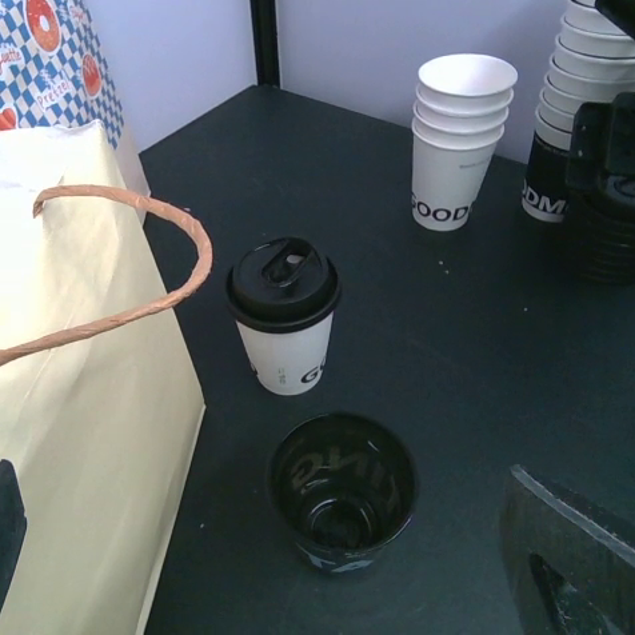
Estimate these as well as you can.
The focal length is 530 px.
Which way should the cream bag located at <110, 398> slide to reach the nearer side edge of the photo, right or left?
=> Left
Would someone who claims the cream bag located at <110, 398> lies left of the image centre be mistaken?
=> No
